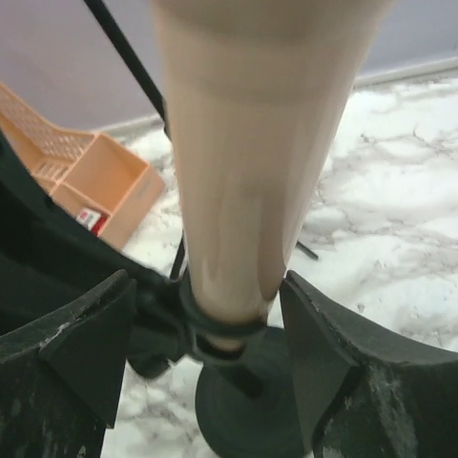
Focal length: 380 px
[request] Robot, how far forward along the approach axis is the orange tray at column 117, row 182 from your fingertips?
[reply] about 12.0 inches
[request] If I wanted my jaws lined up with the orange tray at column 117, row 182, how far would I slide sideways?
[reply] left by 5.3 inches
